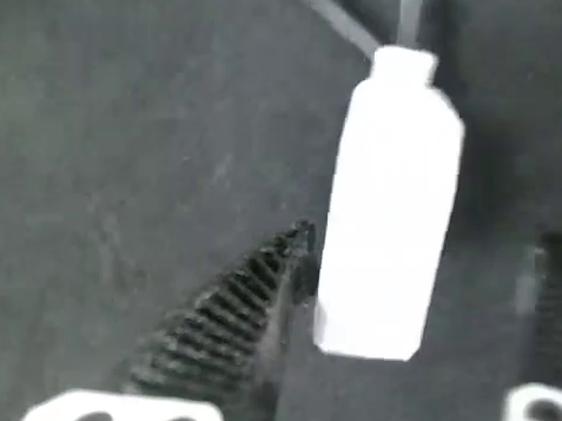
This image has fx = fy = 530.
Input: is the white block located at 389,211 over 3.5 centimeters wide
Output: No.
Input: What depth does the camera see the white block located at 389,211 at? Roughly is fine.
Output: ~10 centimeters.
